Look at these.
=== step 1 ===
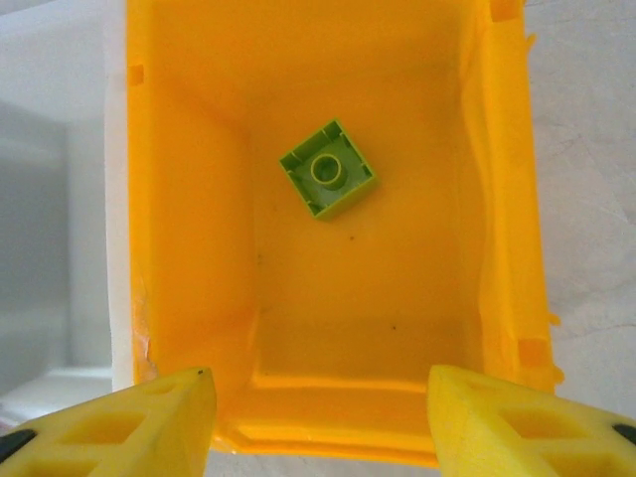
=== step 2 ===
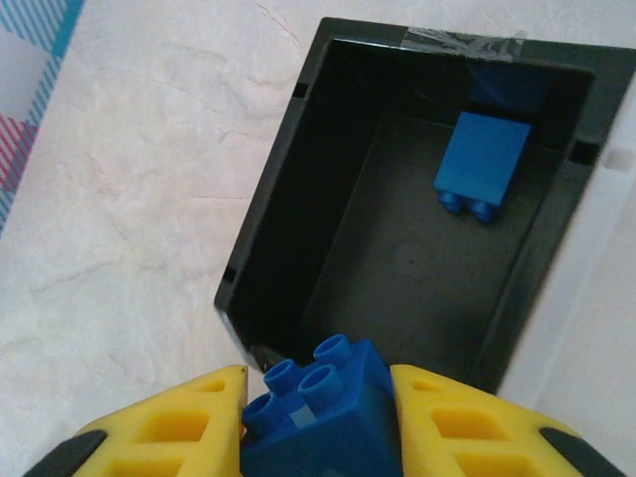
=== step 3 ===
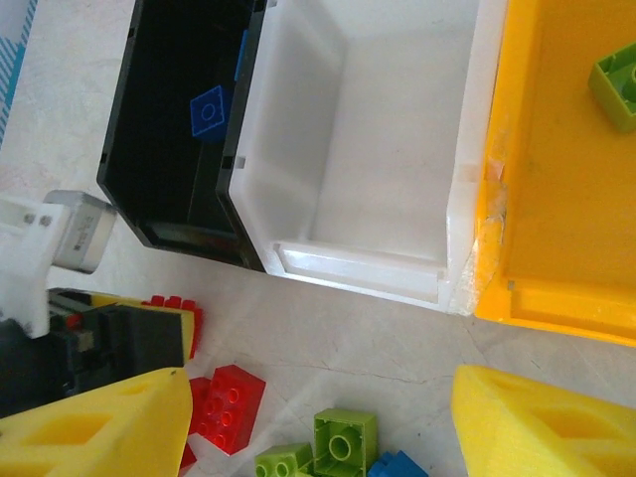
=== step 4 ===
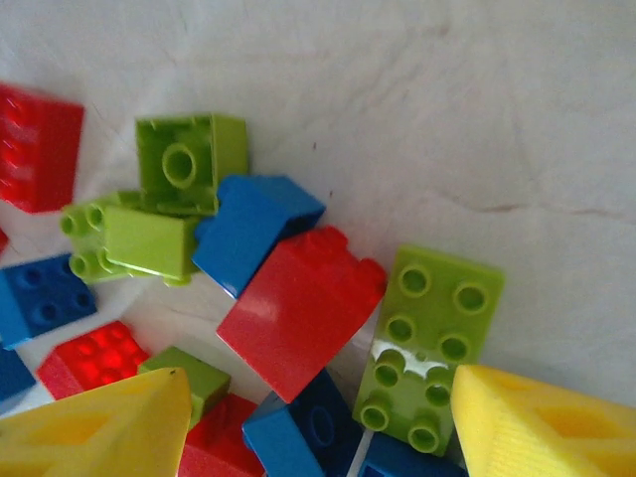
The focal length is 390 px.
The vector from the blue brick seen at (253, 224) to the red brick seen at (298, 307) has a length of 2.6 cm.
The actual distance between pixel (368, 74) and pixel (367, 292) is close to 6.8 cm.
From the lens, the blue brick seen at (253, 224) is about 10.9 cm away.
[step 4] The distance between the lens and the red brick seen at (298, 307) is 10.8 cm.
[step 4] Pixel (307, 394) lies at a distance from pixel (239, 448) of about 3.5 cm.
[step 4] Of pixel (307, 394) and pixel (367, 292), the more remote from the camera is pixel (307, 394).
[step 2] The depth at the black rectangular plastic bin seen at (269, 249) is 18.7 cm.
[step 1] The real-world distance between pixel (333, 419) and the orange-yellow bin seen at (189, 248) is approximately 8.4 cm.
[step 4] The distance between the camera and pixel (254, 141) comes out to 13.9 cm.
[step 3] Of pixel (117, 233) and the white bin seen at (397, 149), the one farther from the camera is pixel (117, 233).
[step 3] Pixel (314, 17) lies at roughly 22.7 cm from the camera.
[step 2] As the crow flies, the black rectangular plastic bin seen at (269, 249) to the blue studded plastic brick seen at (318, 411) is 11.8 cm.
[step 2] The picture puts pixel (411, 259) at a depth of 22.1 cm.
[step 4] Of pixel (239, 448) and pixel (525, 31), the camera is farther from pixel (239, 448).
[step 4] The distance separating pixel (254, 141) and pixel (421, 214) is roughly 6.3 cm.
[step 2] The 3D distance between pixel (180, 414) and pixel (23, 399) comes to 42.3 cm.
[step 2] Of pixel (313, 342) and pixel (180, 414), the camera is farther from pixel (313, 342).
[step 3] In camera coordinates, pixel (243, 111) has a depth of 20.6 cm.
